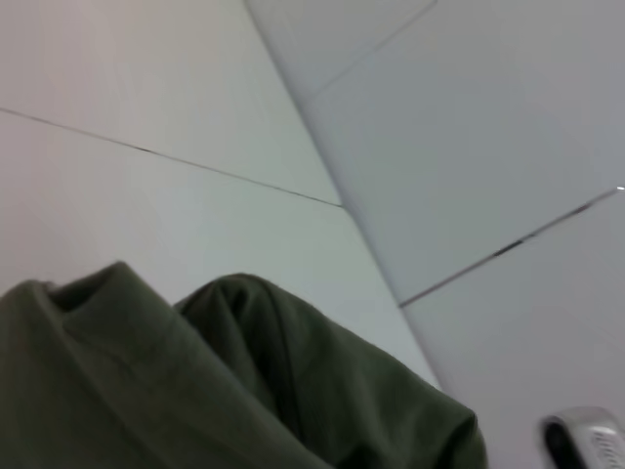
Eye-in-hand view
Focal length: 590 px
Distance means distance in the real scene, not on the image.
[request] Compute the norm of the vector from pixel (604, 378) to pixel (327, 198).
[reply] 44 centimetres
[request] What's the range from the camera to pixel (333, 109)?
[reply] 95 centimetres
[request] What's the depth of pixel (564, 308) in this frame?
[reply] 79 centimetres
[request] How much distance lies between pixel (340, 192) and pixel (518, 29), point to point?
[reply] 34 centimetres
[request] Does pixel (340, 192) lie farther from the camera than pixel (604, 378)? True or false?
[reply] true
